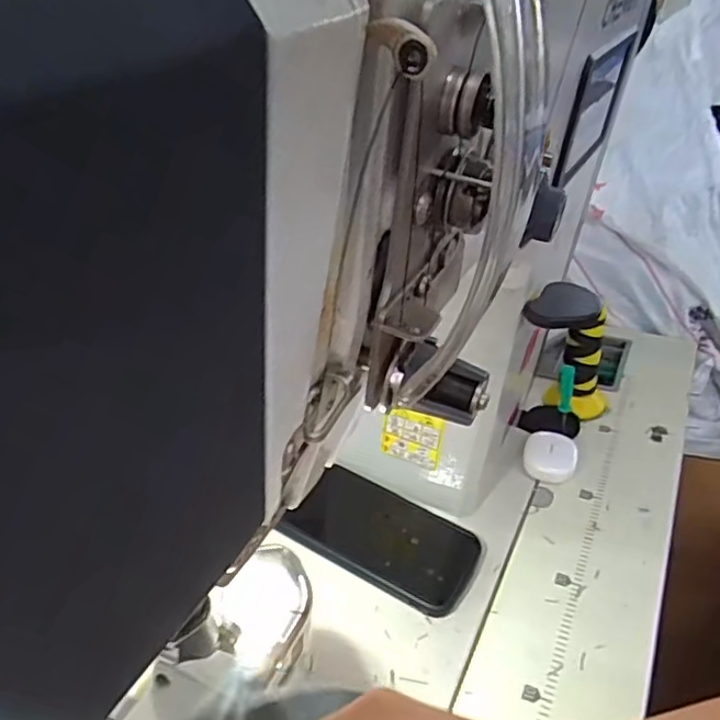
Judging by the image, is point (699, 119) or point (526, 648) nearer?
point (526, 648)

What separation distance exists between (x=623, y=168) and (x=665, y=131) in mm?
61

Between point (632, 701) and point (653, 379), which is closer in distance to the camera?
point (632, 701)

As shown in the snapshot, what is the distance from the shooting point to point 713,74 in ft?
2.647

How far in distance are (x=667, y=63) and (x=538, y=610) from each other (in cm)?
70.3

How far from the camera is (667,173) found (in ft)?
2.549

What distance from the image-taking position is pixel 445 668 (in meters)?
0.452

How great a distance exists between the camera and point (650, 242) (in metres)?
0.800

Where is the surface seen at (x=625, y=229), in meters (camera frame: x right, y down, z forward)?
(0.323, -0.159, 0.811)

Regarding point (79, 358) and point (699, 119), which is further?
point (699, 119)

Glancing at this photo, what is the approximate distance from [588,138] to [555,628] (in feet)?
1.137

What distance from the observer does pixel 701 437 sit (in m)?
0.829

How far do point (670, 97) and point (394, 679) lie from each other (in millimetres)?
714

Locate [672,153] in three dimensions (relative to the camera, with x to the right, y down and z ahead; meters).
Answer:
(0.366, -0.243, 0.780)

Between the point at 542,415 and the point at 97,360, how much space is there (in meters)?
0.600

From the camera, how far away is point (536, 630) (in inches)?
18.69

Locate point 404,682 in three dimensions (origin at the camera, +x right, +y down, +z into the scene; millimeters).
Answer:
(30, 215, 444)

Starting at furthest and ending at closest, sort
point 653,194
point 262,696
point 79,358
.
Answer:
point 653,194 → point 262,696 → point 79,358

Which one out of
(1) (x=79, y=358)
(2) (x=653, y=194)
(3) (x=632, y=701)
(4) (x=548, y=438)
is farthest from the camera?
(2) (x=653, y=194)

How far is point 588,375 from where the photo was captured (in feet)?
2.148

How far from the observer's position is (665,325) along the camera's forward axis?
2.577 feet

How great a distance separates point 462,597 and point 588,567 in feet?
0.352

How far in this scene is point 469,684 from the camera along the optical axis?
0.444 metres
